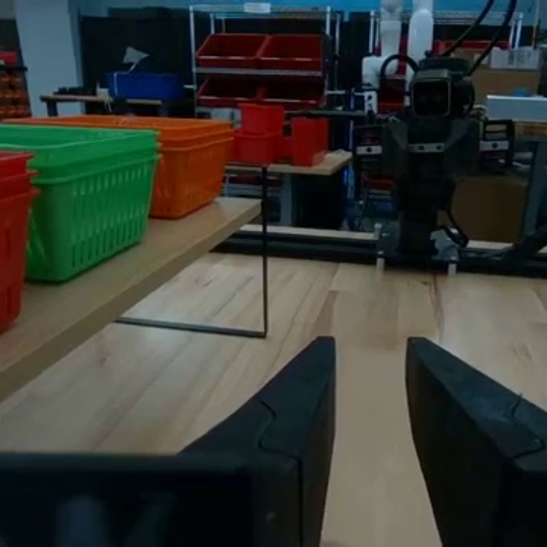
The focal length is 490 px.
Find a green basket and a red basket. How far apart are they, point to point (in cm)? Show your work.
Green basket: at (91, 164), depth ≈ 25.6 cm
Red basket: at (290, 52), depth ≈ 359.3 cm
Gap in the image plane ≈ 160.9 cm
Depth gap = 359.3 - 25.6 = 333.7 cm
Distance = √(gap in the image plane² + depth gap²) = √(160.9² + 333.7²) = 370.5 cm
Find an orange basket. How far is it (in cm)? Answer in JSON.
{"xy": [193, 139], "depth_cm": 38.5}
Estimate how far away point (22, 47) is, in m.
4.677
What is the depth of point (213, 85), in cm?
383.3
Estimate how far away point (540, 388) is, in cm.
46.9
